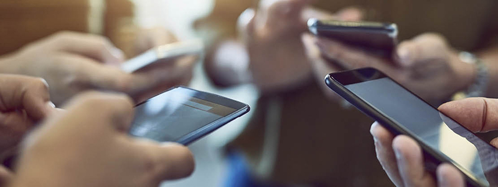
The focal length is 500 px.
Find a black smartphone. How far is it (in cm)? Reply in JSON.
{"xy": [184, 115], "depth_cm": 38.6}
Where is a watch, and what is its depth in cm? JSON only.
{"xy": [479, 77], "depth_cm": 65.8}
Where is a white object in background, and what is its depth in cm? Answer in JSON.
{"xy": [163, 54], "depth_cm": 58.4}
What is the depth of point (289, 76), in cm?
74.8
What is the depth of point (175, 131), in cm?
36.9
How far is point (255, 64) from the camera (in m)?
0.73
